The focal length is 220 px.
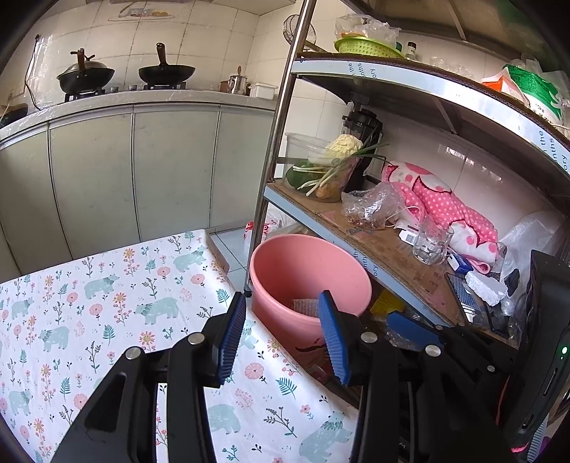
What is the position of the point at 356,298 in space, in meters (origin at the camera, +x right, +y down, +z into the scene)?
(0.142, 0.111, 0.405)

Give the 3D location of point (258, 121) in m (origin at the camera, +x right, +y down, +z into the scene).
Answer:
(-0.126, -0.606, 0.989)

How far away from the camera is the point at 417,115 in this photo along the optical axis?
1.846ft

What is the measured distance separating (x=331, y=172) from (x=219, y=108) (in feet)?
2.139

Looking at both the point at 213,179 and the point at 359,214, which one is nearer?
the point at 359,214

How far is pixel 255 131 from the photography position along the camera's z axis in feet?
3.316

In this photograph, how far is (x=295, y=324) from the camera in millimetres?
308

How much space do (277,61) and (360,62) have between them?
39.02 inches

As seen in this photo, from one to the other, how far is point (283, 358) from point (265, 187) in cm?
52.0

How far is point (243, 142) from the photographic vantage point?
1.008 m

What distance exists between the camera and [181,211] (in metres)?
1.003

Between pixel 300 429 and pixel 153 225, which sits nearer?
pixel 300 429

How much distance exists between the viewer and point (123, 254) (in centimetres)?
30.3

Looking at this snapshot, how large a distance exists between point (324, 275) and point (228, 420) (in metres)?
0.376

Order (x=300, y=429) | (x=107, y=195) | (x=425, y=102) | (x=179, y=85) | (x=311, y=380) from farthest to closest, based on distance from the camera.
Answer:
(x=179, y=85)
(x=107, y=195)
(x=425, y=102)
(x=311, y=380)
(x=300, y=429)

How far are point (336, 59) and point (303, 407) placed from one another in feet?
2.055

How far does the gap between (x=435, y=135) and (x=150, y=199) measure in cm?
116.8

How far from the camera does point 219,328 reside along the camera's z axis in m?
0.086

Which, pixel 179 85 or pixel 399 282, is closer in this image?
pixel 399 282

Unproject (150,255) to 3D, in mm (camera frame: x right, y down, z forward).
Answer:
(-227, 24, 328)

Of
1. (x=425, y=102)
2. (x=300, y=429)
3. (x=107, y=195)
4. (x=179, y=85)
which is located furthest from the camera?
(x=179, y=85)

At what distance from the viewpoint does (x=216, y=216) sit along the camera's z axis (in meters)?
1.161

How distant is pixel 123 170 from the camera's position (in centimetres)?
70.2
